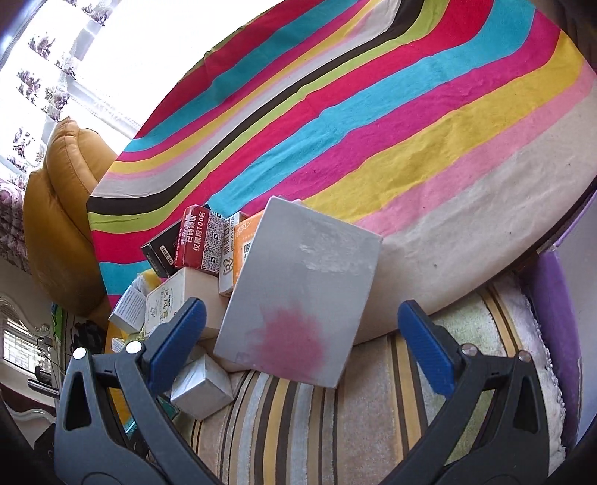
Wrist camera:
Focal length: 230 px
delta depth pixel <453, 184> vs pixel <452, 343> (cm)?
Just about 6.4cm.
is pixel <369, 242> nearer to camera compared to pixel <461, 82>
Yes.
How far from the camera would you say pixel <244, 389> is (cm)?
Maybe 14.8cm.
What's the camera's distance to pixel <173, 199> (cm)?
About 40.6cm.
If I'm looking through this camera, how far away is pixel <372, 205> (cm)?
Roughly 16.0cm from the viewpoint.
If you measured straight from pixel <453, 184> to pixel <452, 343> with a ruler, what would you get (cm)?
Around 10.8cm.
